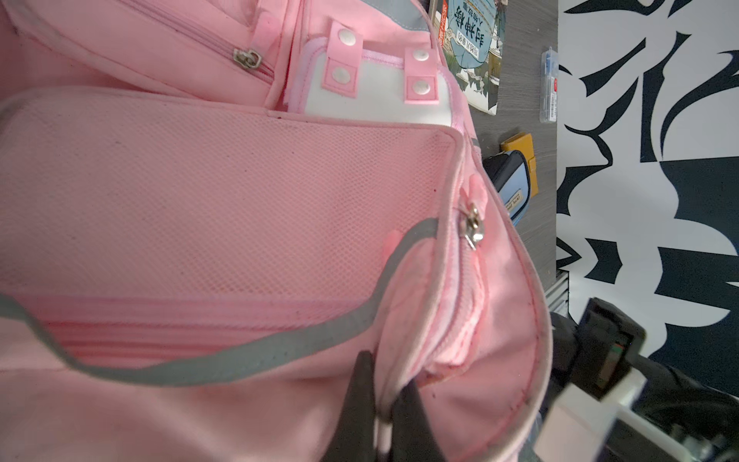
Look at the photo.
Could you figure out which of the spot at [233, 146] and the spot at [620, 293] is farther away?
That would be the spot at [620, 293].
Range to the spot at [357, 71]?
I'd estimate 17.8 centimetres.
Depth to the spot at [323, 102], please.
That's 16.7 centimetres.
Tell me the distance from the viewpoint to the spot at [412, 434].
That's 6.0 centimetres.
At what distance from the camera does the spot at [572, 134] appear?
61.7 centimetres.
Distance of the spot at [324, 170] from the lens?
Its depth is about 13.7 centimetres.
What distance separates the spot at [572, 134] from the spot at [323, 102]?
Best guess: 68.2 centimetres.
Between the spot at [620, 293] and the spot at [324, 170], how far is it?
Looks like 77.6 centimetres.
